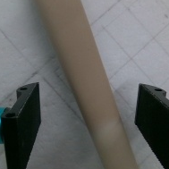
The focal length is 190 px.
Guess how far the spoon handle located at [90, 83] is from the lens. 3 inches.
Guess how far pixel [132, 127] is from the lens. 5 inches.
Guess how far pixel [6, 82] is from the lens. 4 inches.
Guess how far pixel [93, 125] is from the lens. 3 inches.
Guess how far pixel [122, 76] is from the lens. 5 inches.
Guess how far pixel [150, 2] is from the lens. 5 inches.
